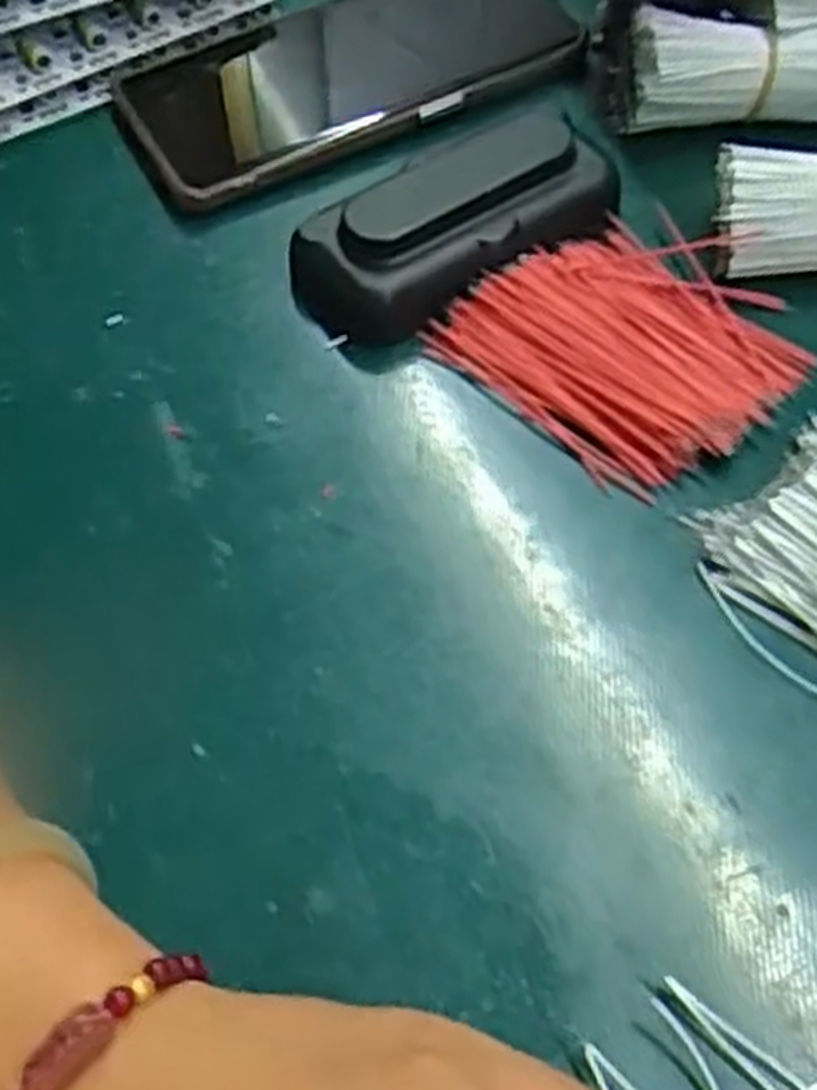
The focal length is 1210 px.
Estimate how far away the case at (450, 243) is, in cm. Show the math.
Opposite edges: (303, 312), (596, 145)
Physical size ≈ 10.8 cm
Size in the image = sqrt((596 - 303)^2 + (312 - 145)^2) = 337 px
Distance = focal length * physical size / size in the image = 1210 * 10.8 / 337 = 38.8 cm
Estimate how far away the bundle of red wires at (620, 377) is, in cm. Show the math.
Opposite edges: (517, 259), (740, 445)
Physical size ≈ 8.9 cm
Size in the image = sqrt((740 - 517)^2 + (445 - 259)^2) = 290 px
Distance = focal length * physical size / size in the image = 1210 * 8.9 / 290 = 37.1 cm
